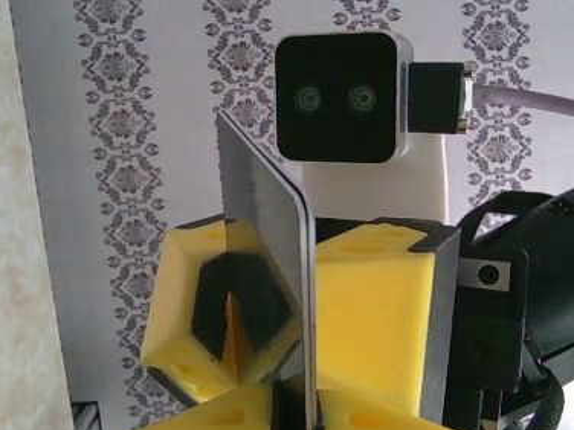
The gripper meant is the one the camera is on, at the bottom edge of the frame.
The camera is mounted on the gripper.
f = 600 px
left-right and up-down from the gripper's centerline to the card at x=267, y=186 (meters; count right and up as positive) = 0.00, 0.04
